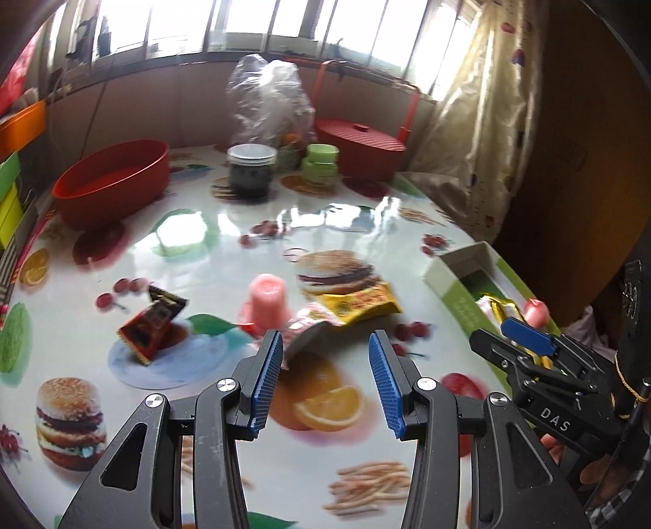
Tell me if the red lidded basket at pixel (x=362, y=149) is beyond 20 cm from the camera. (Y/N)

Y.

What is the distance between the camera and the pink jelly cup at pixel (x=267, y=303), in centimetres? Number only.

18.0

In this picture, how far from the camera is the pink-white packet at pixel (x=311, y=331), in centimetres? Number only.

19.5

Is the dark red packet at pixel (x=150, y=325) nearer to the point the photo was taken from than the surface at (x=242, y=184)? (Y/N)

Y.

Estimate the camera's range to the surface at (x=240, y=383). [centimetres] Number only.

8.0

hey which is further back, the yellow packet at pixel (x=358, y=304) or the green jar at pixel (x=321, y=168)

green jar

